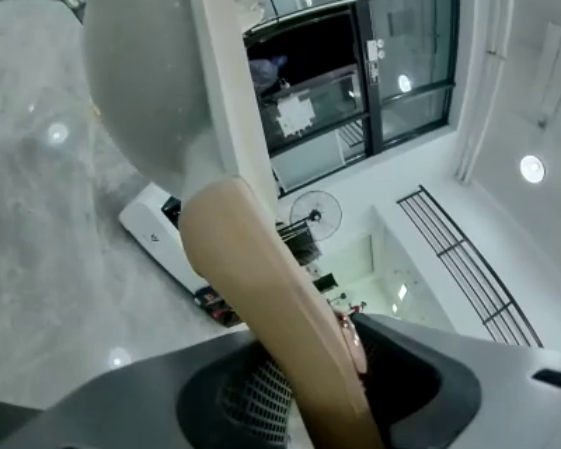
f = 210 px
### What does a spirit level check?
Whether a surface is level or plumb.

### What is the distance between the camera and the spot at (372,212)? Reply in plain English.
I'd estimate 4.43 meters.

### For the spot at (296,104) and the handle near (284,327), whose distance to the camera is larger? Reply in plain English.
The spot at (296,104) is more distant.

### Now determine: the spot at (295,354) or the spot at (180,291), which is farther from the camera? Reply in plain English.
The more distant is the spot at (180,291).

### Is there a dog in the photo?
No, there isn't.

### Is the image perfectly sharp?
No, it's somewhat soft and blurry.

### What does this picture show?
A tilted wide-angle view of a bright indoor room with a shiny grey floor, a fan and dark-framed glass, with a long tan object held by a dark gripper in front.

